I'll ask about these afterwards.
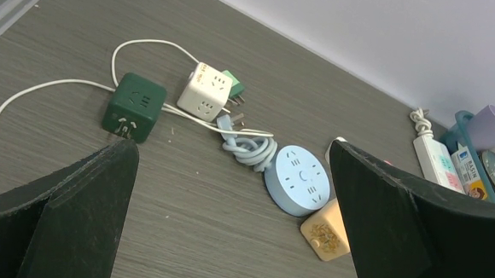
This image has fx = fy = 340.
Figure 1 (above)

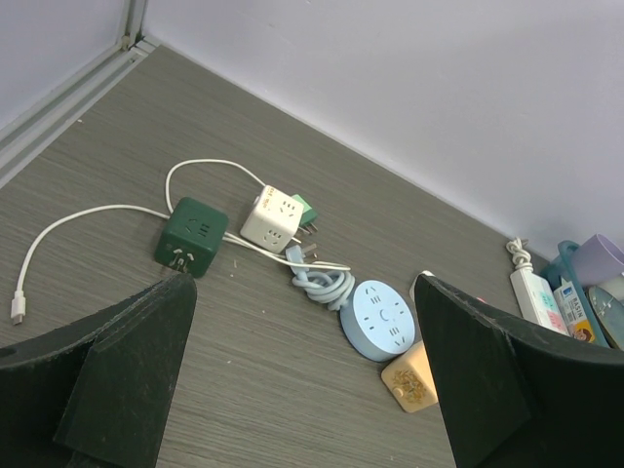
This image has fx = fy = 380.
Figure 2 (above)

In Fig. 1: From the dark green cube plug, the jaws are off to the right as seen in the photo.
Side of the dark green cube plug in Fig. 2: left.
